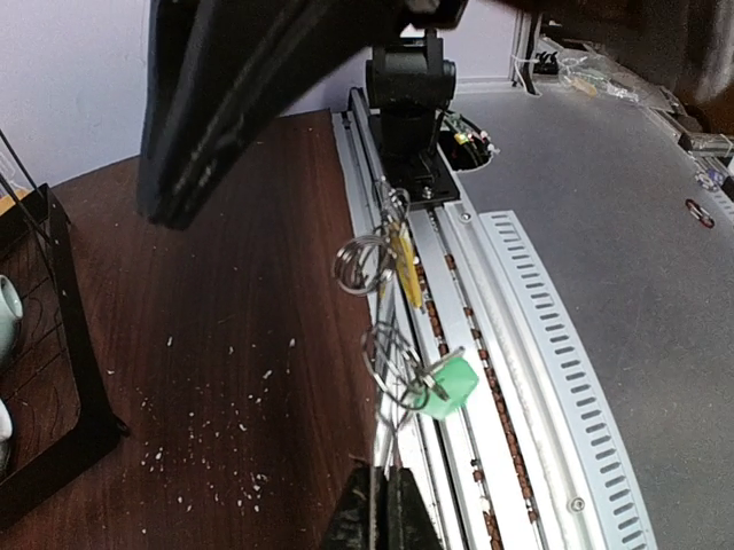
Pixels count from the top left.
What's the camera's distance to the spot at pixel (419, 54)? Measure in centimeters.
31.5
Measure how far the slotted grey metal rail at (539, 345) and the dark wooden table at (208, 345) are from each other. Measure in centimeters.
27.4
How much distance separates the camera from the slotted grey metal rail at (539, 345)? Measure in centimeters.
28.7
